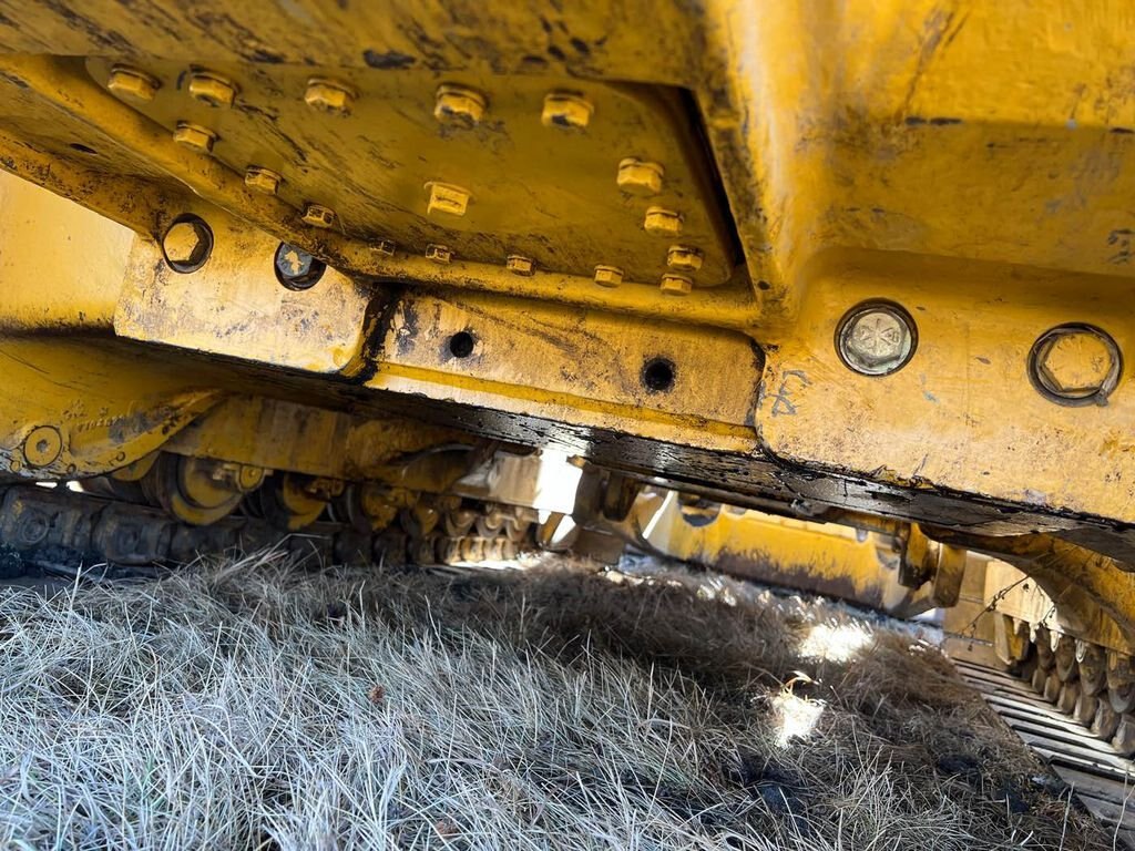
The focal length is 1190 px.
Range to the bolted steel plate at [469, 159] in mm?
1038
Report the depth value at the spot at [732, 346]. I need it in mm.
1294
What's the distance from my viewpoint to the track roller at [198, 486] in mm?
2157
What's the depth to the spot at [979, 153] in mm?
926
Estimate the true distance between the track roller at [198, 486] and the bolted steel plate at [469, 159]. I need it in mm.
1307
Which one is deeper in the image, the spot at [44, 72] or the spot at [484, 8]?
spot at [44, 72]
